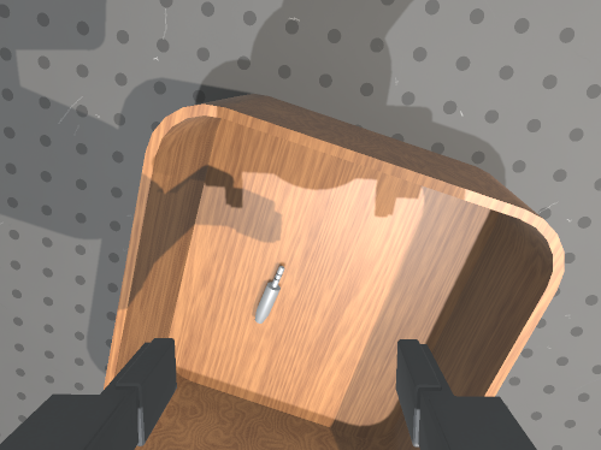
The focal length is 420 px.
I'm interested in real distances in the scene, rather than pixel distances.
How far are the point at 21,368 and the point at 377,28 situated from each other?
328 mm

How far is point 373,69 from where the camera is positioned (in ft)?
0.678

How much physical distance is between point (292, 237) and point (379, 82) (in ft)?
0.322

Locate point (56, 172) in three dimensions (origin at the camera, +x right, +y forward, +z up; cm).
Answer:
(-14.3, 25.4, 3.2)

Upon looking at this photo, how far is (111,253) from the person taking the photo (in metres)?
0.268

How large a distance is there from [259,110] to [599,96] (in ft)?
0.544

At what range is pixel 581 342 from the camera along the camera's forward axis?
0.794ft

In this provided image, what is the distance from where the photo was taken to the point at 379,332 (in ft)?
0.841

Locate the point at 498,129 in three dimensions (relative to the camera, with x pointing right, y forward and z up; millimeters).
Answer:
(102, 208, 49)

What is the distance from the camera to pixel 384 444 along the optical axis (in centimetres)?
27.6

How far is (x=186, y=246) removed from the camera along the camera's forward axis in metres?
0.247

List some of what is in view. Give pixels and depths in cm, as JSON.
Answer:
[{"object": "bin", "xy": [333, 307], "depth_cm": 25.5}, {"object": "plug", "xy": [269, 297], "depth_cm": 25.0}]

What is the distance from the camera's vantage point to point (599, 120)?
199mm

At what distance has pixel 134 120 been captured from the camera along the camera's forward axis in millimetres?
235
